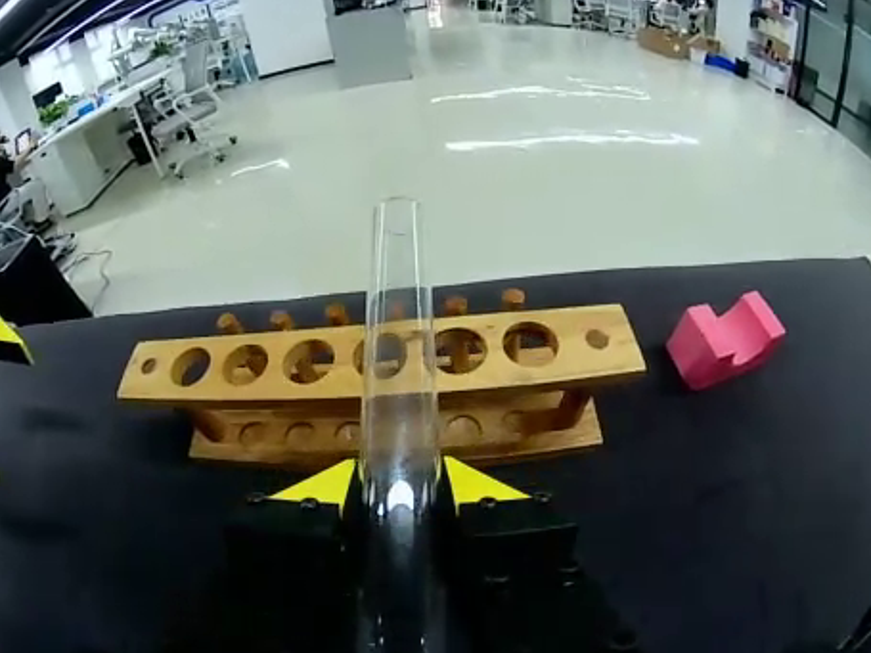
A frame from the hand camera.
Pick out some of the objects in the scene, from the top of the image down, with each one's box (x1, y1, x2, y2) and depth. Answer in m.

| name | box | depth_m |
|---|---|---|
| cardboard box | [637, 27, 689, 59] | 3.875 |
| white office chair | [153, 40, 237, 178] | 2.344 |
| wooden test tube rack | [119, 289, 645, 469] | 0.144 |
| pink block | [666, 291, 785, 391] | 0.192 |

